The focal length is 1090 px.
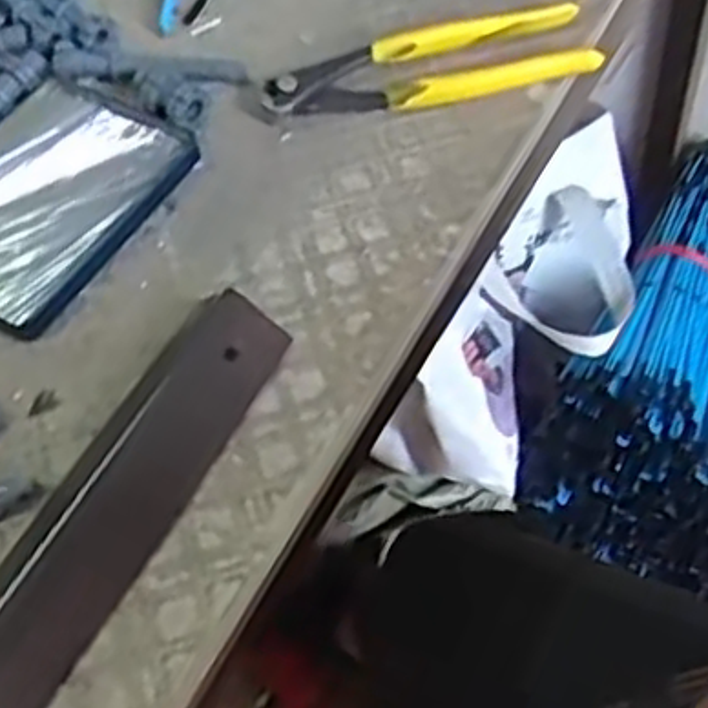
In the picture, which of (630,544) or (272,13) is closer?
(272,13)

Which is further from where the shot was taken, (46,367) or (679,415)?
(679,415)

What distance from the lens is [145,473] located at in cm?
42.9

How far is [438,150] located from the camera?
515 mm

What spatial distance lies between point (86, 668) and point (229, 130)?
261mm

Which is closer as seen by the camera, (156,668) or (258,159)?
(156,668)

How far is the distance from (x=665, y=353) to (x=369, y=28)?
0.392 m

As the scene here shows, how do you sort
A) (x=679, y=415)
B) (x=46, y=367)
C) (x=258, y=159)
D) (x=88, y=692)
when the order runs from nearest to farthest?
(x=88, y=692) < (x=46, y=367) < (x=258, y=159) < (x=679, y=415)

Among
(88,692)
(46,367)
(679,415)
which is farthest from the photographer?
(679,415)

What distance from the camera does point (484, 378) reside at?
0.924 metres

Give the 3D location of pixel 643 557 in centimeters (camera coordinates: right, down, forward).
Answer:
(26.0, 18.3, 97.7)

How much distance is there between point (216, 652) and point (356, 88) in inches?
10.97

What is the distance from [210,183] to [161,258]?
0.047m

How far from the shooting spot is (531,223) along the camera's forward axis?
85.4 centimetres

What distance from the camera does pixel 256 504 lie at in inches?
16.69

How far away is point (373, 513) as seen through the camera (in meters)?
1.010

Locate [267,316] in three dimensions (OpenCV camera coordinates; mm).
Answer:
(-37, -16, 467)

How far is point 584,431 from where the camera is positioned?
2.913ft

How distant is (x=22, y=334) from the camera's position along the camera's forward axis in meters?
0.480

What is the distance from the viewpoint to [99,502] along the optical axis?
0.420m

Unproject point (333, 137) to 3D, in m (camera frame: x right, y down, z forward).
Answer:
(-0.010, -0.104, 0.525)

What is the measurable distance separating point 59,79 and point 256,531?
268 mm

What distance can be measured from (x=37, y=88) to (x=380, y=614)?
22.93 inches
